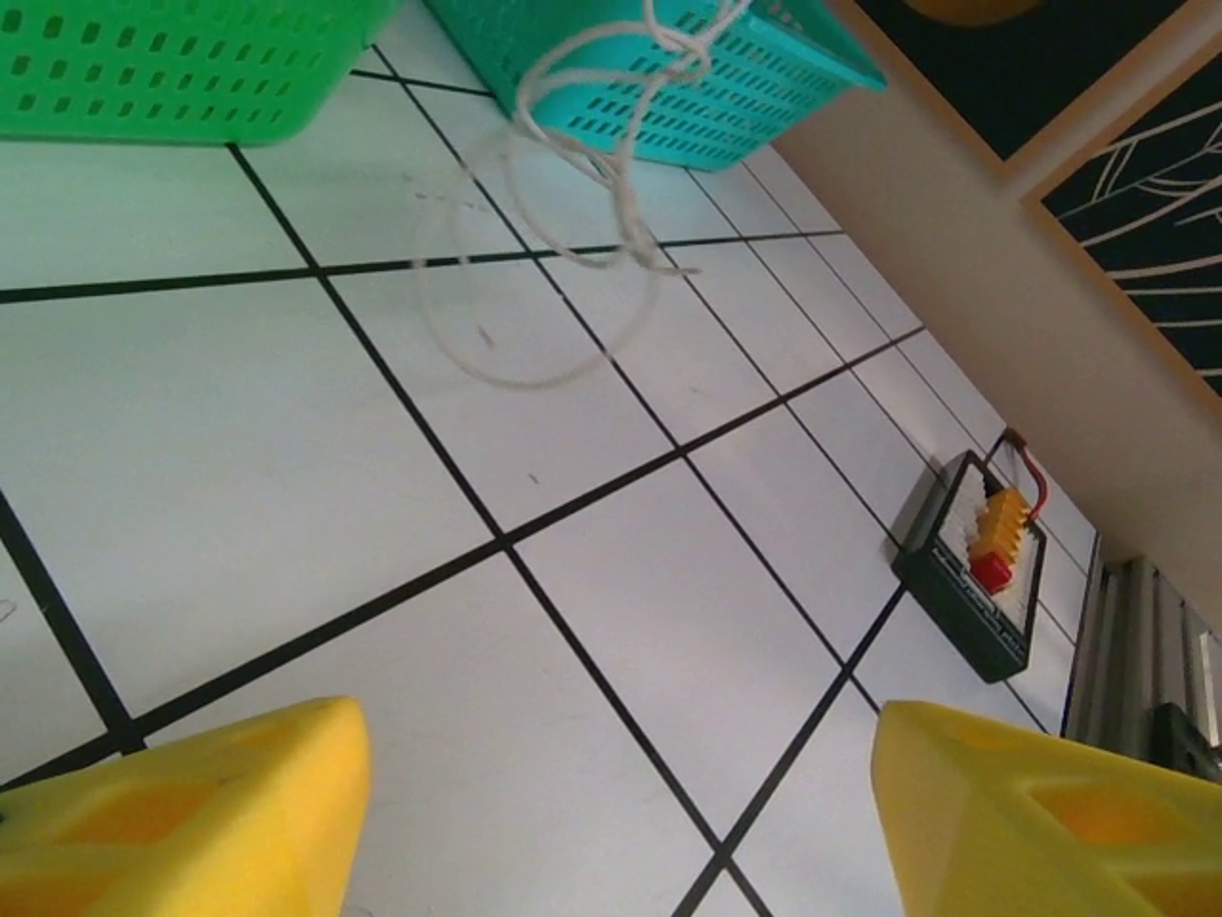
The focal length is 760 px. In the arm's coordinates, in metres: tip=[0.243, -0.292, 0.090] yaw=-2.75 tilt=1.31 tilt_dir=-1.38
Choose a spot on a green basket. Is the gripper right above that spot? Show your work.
Green basket: pixel (180, 71)
Spot straight below the gripper: (361, 892)
Gap right in the picture ~ -0.104 m
Gap up in the picture ~ 0.161 m
Picture right, in the arm's axes = (cos(yaw), sin(yaw)) = (cos(-2.75), sin(-2.75)) = (-0.924, -0.382)
Picture up, in the arm's axes = (-sin(yaw), cos(yaw)) = (0.382, -0.924)
Move = gap right * picture right + gap up * picture up = -0.104 * (-0.924, -0.382) + 0.161 * (0.382, -0.924) = (0.158, -0.109) m
New position = tip + move = (0.243, -0.292) + (0.158, -0.109) = (0.401, -0.401) m
Length of the move = sqrt(0.158**2 + (-0.109)**2) = 0.192 m
Lined up (within 0.02 m)? 0.192 >= 0.02, so no
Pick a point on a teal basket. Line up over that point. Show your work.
Teal basket: pixel (715, 115)
Spot straight below the gripper: (361, 892)
Gap right in the picture ~ 0.084 m
Gap up in the picture ~ 0.376 m
Picture right, in the arm's axes = (cos(yaw), sin(yaw)) = (cos(-2.75), sin(-2.75)) = (-0.924, -0.382)
Picture up, in the arm's axes = (-sin(yaw), cos(yaw)) = (0.382, -0.924)
Move = gap right * picture right + gap up * picture up = 0.084 * (-0.924, -0.382) + 0.376 * (0.382, -0.924) = (0.066, -0.380) m
New position = tip + move = (0.243, -0.292) + (0.066, -0.380) = (0.309, -0.672) m
Length of the move = sqrt(0.066**2 + (-0.380)**2) = 0.386 m
Lined up before moving (within 0.02 m)? 0.386 >= 0.02, so no
